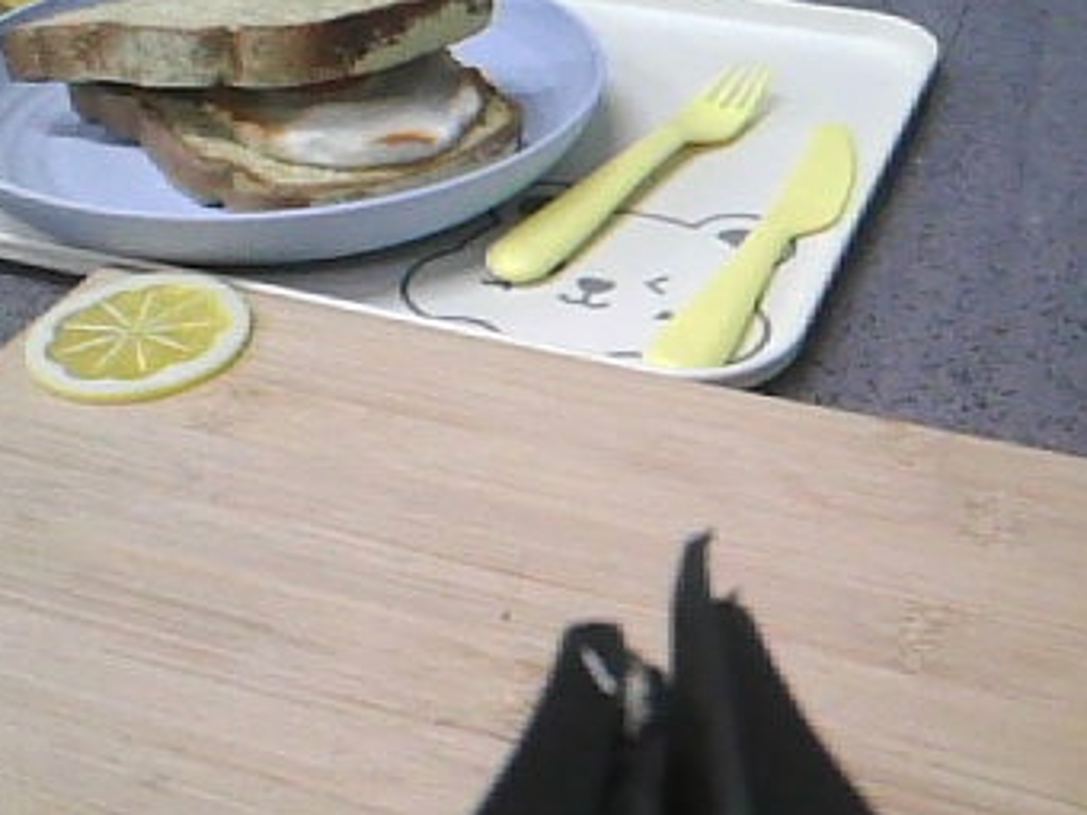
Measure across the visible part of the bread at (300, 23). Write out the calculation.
Physical size ≈ 16.8 cm
Edges: (1, 47), (489, 9)
Apparent size = √((489 − 1)² + (47 − 9)²) = 489 px
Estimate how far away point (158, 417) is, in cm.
40.5
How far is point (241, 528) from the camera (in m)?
0.37
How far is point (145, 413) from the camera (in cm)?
40.6
